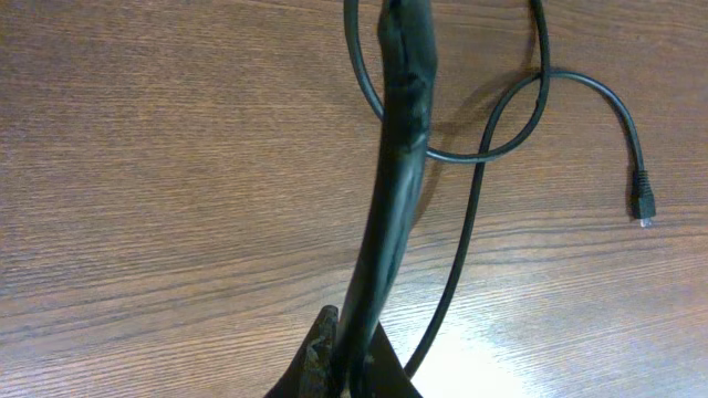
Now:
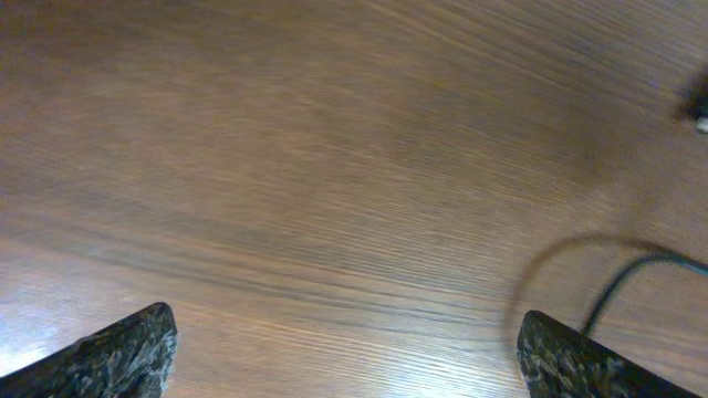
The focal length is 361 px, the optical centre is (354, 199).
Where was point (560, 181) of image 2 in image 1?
[319, 107]
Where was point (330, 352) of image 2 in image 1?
[119, 373]
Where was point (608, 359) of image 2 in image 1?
on the gripper
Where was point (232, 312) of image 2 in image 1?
out of view
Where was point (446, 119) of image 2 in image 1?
[156, 78]
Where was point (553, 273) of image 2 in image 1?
[347, 203]
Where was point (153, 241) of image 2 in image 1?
out of view
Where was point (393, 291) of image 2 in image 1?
[168, 283]
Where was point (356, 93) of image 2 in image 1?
[23, 78]
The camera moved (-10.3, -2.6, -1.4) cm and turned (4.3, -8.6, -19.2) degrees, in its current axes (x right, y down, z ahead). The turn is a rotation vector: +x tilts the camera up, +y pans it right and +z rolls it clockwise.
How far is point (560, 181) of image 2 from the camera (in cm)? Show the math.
In image 1: (319, 107)
Lens distortion: small
With the camera's turn undone = (319, 107) rotated by (-4.3, 8.6, 19.2) degrees = (400, 137)
Parallax in x = 400 - 560 = -160 px
Pixels from centre = 400 - 354 = 46 px
Depth = (focal length · move right - pixels from centre · move ahead) / parallax = (361 · (-10.3) - 46 · (-1.4)) / (-160) = (-3718.3 - (-64.4)) / (-160) = -3653.9 / (-160) = 22.8 cm
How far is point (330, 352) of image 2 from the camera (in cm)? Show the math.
In image 1: (119, 373)
Lens distortion: small
With the camera's turn undone = (119, 373) rotated by (-4.3, 8.6, 19.2) degrees = (139, 315)
Parallax in x = 139 - 330 = -191 px
Pixels from centre = 139 - 354 = -215 px
Depth = (focal length · move right - pixels from centre · move ahead) / parallax = (361 · (-10.3) - (-215) · (-1.4)) / (-191) = (-3718.3 - 301) / (-191) = -4019.3 / (-191) = 21.0 cm
